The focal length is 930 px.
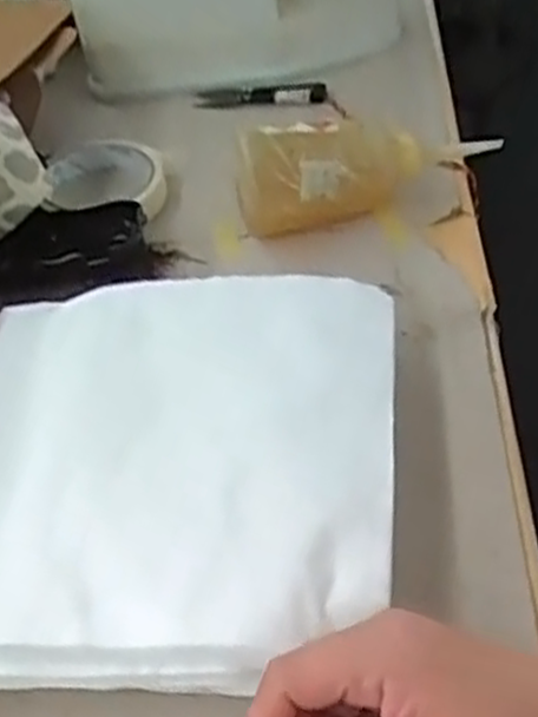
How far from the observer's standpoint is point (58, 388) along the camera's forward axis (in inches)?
17.98

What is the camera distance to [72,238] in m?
0.617

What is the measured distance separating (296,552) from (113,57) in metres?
0.470

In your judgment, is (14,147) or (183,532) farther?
(14,147)

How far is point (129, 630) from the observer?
369 millimetres

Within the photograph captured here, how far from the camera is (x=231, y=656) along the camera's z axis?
0.362 meters

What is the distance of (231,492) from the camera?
0.402 meters

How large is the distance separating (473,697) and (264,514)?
120 mm

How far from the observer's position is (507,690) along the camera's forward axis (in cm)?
32.0

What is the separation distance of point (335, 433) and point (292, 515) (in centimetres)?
5.6

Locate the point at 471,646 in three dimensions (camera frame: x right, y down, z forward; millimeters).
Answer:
(76, 108, 336)

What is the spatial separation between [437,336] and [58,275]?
241 mm

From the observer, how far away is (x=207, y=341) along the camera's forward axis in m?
0.478

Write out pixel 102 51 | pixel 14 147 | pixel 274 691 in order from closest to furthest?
1. pixel 274 691
2. pixel 14 147
3. pixel 102 51

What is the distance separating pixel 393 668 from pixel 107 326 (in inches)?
9.73

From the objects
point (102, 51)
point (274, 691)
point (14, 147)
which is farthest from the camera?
point (102, 51)

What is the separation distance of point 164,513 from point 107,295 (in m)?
0.161

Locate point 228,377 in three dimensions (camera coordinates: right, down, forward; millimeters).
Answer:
(-20, 10, 460)

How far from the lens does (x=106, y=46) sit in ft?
2.353

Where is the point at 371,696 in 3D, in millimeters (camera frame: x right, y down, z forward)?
(36, 121, 319)

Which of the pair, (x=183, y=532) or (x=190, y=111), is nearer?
(x=183, y=532)

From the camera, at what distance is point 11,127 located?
609 millimetres

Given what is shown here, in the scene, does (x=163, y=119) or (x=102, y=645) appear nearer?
(x=102, y=645)
